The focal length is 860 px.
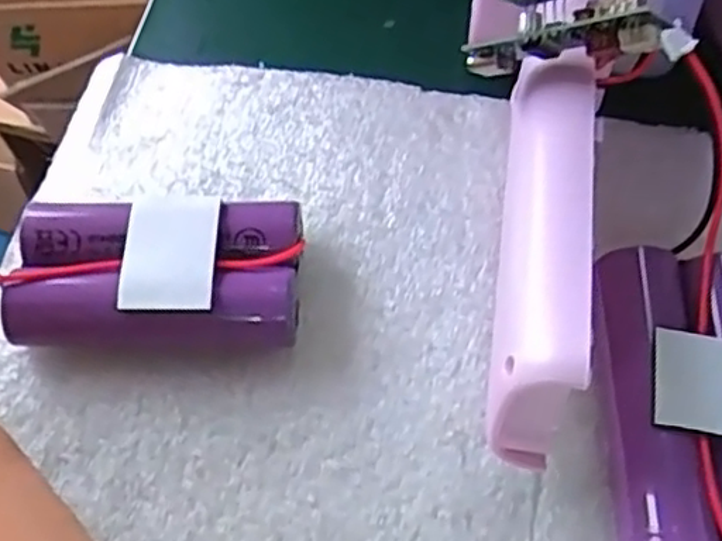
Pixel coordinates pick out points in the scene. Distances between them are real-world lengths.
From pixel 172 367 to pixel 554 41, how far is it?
0.358 feet

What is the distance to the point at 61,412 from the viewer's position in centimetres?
19.2

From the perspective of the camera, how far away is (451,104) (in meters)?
0.235

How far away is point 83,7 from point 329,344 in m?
0.552

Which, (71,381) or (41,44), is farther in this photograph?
(41,44)

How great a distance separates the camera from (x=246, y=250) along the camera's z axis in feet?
0.640

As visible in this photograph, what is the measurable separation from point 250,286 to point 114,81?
3.72 inches

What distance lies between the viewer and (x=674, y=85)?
233mm

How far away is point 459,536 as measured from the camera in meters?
0.180

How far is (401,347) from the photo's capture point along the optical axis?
0.654 ft

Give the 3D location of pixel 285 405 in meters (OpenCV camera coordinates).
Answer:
(-0.017, 0.031, 0.195)

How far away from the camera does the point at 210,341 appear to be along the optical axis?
0.633 ft

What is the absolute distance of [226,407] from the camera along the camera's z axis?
194 mm

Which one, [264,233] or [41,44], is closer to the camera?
[264,233]

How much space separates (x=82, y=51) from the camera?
0.695 meters

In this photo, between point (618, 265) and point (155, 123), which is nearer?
point (618, 265)

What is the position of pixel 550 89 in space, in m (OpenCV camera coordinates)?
(0.040, -0.039, 0.184)

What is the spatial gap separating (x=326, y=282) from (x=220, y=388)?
3.7cm

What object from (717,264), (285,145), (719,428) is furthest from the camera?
(285,145)

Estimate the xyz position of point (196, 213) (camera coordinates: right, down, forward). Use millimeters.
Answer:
(-38, -13, 196)

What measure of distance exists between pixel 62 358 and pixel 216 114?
0.263 ft

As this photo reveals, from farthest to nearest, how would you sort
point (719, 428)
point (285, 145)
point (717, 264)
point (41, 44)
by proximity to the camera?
point (41, 44) > point (285, 145) > point (717, 264) > point (719, 428)

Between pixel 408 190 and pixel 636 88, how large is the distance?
70 mm
